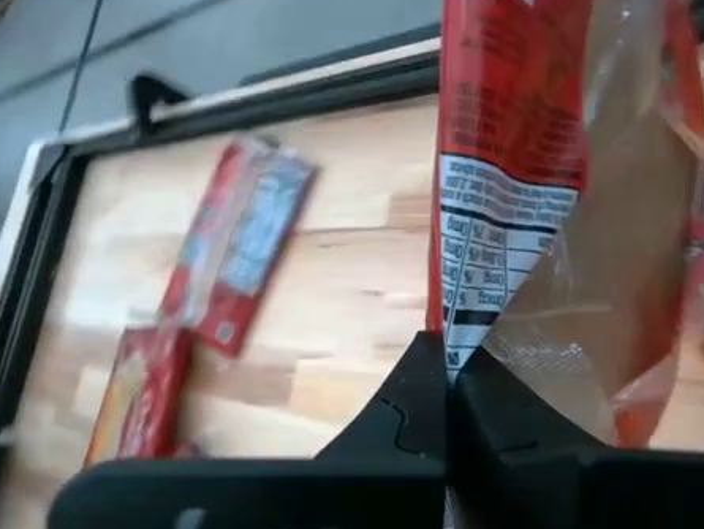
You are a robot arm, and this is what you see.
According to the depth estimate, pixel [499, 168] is 93 millimeters from the camera.
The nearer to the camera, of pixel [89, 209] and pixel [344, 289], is pixel [344, 289].
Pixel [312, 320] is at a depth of 354 millimeters.
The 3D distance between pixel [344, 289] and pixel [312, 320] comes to 32 millimeters.
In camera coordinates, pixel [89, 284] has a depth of 541 millimeters.
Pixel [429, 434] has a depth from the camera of 64 millimeters.
